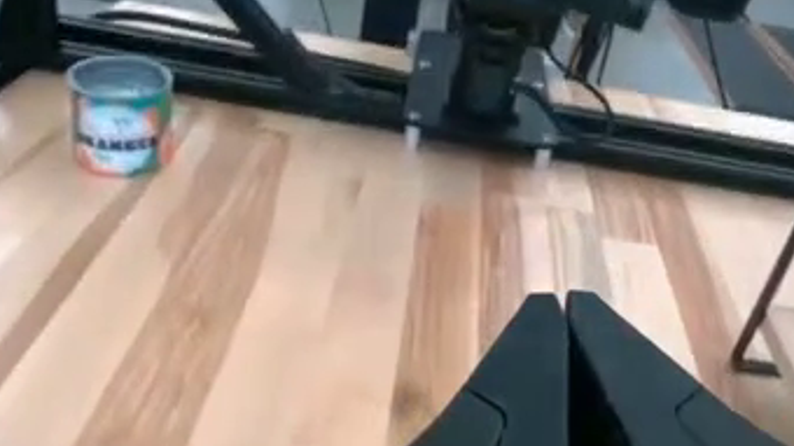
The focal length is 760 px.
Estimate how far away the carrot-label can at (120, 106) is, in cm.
50.5
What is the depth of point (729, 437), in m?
0.065
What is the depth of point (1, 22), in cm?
55.4
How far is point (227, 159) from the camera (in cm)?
53.0
